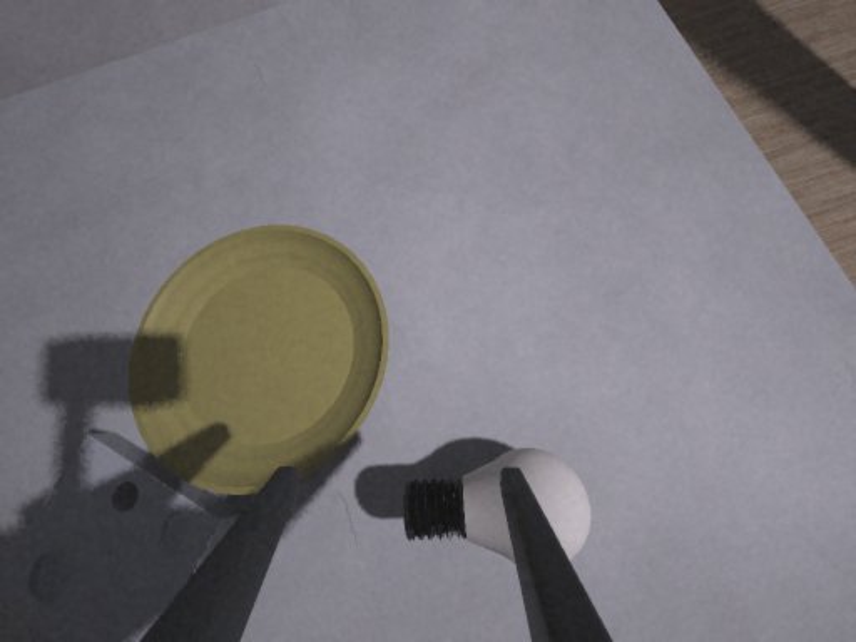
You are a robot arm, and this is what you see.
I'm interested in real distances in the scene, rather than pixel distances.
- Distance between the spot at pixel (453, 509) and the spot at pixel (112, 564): 6.9 inches
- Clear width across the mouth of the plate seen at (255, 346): 5.8 inches
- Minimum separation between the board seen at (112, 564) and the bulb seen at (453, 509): 3.7 inches
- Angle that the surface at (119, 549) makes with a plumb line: 90°
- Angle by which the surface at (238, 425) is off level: 0°
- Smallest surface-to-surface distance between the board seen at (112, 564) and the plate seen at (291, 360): 0.2 inches
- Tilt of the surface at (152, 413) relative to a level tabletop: 34°
